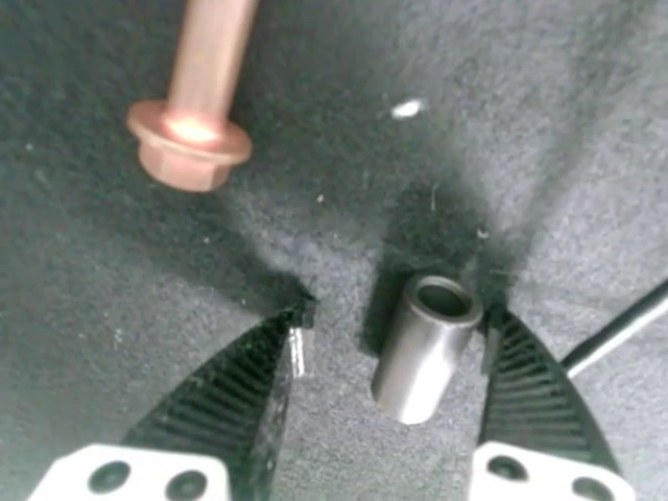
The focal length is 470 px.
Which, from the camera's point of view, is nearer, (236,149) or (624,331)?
(236,149)

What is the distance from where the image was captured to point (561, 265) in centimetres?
12.4

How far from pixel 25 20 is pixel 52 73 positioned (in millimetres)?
11

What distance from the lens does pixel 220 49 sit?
9.2 centimetres

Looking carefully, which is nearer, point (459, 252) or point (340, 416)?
point (459, 252)

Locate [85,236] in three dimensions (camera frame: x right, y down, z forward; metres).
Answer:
(-0.071, -0.004, 0.129)

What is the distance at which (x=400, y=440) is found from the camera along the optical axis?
0.574ft

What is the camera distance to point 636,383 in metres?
0.148

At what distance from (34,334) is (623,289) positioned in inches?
7.04

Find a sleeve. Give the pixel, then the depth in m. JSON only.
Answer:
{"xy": [426, 350], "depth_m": 0.122}

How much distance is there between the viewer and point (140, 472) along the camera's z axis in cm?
7.3

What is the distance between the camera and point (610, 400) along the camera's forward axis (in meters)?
0.153

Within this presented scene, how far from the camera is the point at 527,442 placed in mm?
85

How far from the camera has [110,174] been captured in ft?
0.385

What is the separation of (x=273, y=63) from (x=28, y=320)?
0.117 metres

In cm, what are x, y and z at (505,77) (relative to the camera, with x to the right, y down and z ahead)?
(3.3, -3.6, 9.7)

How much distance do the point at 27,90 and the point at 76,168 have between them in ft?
0.065

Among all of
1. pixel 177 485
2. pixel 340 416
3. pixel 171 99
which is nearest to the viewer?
pixel 177 485
